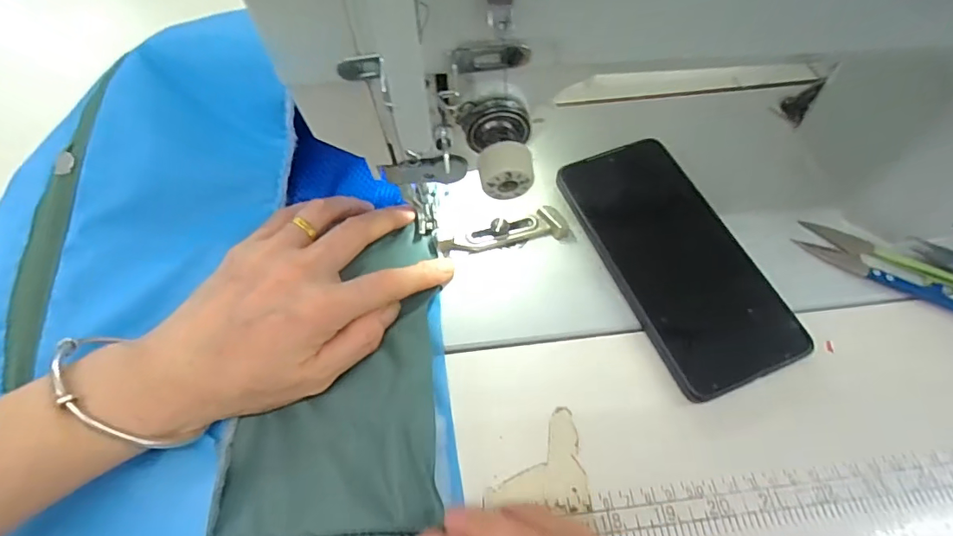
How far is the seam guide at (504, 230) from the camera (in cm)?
29.7
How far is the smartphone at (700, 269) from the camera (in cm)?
28.7
